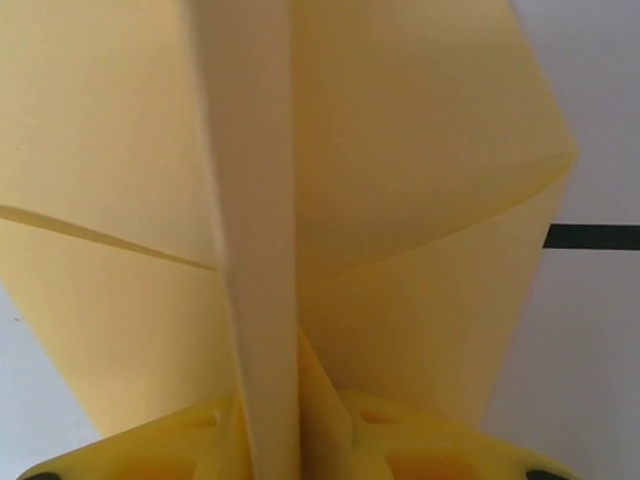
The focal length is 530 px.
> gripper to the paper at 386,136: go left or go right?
Confirmed: right.
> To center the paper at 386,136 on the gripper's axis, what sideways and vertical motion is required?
The gripper should go 15 millimeters to the right and 46 millimeters up.
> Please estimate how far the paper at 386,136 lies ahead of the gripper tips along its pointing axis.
15 millimeters in the pointing direction.
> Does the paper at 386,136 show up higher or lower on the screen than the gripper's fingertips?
In the frame, the paper at 386,136 appears higher than the gripper's fingertips.
